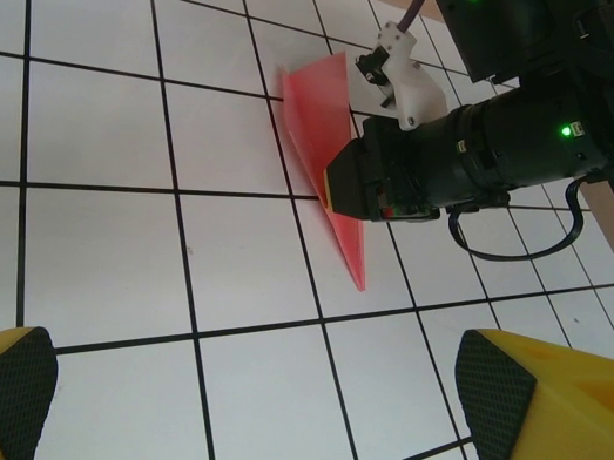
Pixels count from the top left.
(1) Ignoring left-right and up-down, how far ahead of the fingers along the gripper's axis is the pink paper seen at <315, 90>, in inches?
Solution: 13.8 inches.
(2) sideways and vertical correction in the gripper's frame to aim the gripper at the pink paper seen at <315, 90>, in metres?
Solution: Right 0.057 metres; down 0.043 metres.
